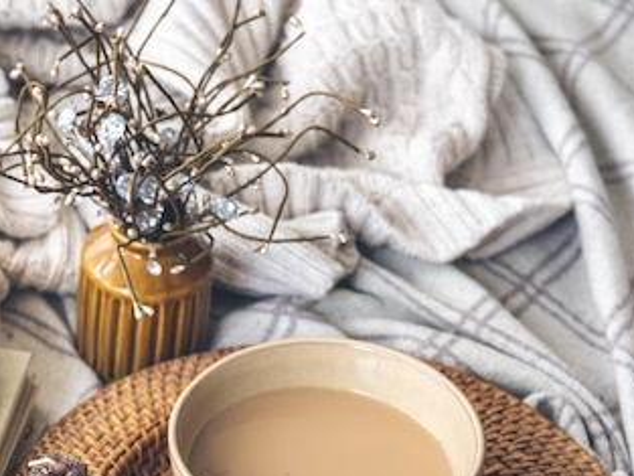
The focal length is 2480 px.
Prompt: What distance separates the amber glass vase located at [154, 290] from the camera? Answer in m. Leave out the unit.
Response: 1.260

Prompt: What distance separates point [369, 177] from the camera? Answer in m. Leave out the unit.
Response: 1.363

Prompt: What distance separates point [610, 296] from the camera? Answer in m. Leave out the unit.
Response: 1.310

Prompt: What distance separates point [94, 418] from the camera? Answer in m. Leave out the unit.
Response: 1.238

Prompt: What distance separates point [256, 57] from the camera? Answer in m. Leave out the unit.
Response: 1.403

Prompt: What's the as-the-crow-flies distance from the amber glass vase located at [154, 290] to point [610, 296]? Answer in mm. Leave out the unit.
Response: 249

